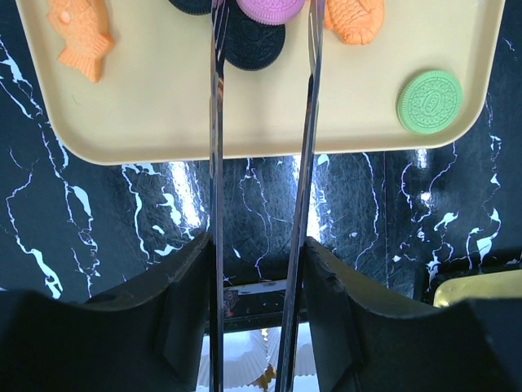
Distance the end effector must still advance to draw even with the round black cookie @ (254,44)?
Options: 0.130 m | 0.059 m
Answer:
0.130 m
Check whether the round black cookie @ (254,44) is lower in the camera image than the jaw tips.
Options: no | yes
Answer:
no
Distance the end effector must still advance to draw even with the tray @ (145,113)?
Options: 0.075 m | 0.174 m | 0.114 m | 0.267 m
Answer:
0.114 m
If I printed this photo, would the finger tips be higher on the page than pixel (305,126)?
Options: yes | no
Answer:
no
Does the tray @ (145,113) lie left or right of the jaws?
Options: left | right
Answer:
left
